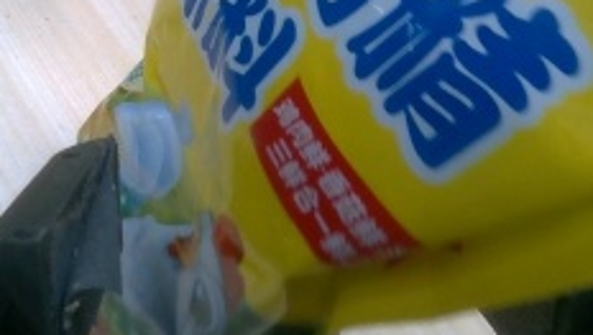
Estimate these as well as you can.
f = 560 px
point-to-point distance the point at (320, 269)–the pouch near (456, 72) (cm) = 3.3
closest between the point at (95, 162) and the point at (88, 47) = point at (95, 162)
the pouch near (456, 72) camera depth (cm) = 6.5
the point at (356, 154) distance to camera (cm) = 7.3
camera-to-point at (238, 216) distance (cm) = 8.7
measured distance the point at (88, 47) to the point at (238, 216) (cm) = 17.5
depth reading for the point at (320, 269) (cm) = 8.0
distance from camera to the point at (397, 297) (cm) = 7.9
